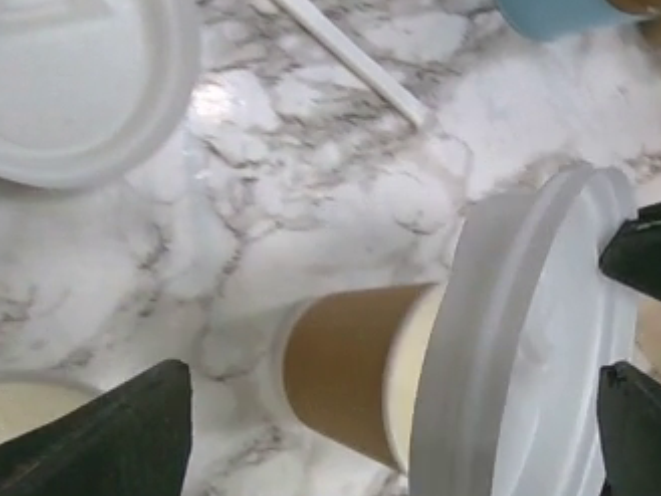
the marble desk at 284,149 depth estimate = 0.358 metres
the takeout coffee at 338,370 distance to camera = 0.304 metres
lens-to-surface at 115,438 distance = 0.113 metres
the surface at 569,155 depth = 0.495 metres
